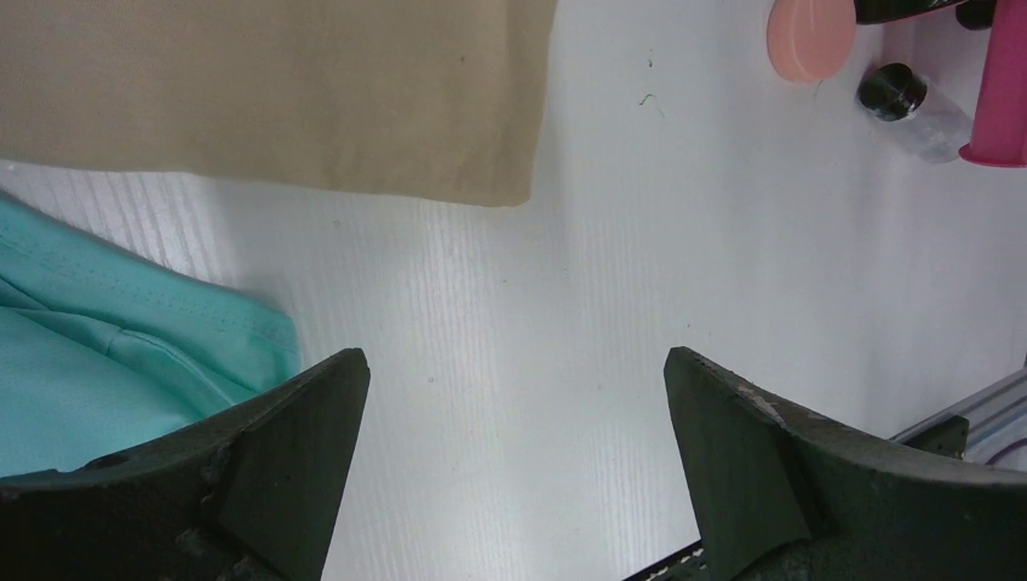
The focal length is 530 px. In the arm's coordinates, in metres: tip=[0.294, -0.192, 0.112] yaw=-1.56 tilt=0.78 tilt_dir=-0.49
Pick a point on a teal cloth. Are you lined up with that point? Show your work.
Teal cloth: at (137, 347)
Going straight down, the gripper lands at: (419, 288)
Gap right in the picture ≈ -0.107 m
Gap up in the picture ≈ -0.010 m
Picture right, in the arm's axes = (cos(yaw), sin(yaw)) = (cos(-1.56), sin(-1.56)) = (0.011, -1.000)
Picture up, in the arm's axes = (-sin(yaw), cos(yaw)) = (1.000, 0.011)
Move = gap right × picture right + gap up × picture up = -0.107 × (0.011, -1.000) + (-0.010) × (1.000, 0.011) = (-0.011, 0.107) m
Goal = tip + move = (0.294, -0.192) + (-0.011, 0.107) = (0.283, -0.085) m
Length of the move = √((-0.011)² + 0.107²) = 0.108 m
Lined up (within 0.02 m)? 0.108 ≥ 0.02, so no
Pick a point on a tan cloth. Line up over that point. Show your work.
Tan cloth: at (354, 96)
Going straight down, the gripper lands at: (419, 288)
Gap right in the picture ≈ -0.026 m
Gap up in the picture ≈ 0.080 m
Picture right, in the arm's axes = (cos(yaw), sin(yaw)) = (cos(-1.56), sin(-1.56)) = (0.011, -1.000)
Picture up, in the arm's axes = (-sin(yaw), cos(yaw)) = (1.000, 0.011)
Move = gap right × picture right + gap up × picture up = -0.026 × (0.011, -1.000) + 0.080 × (1.000, 0.011) = (0.080, 0.027) m
Goal = tip + move = (0.294, -0.192) + (0.080, 0.027) = (0.374, -0.165) m
Length of the move = √(0.080² + 0.027²) = 0.084 m
Lined up already (within 0.02 m)? 0.084 ≥ 0.02, so no
